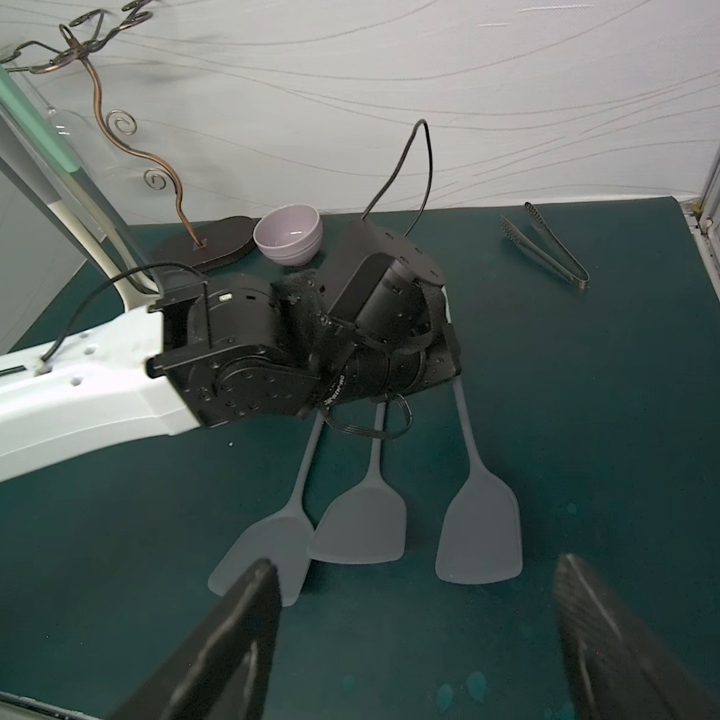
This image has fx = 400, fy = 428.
**Question:** What lateral correction lines the TCP up with the spatula at (359, 536)?
**Answer:** Left: 53 mm.

**Question:** How much approach distance remains between the fingertips and the spatula at (359, 536)?
**Answer:** 217 mm.

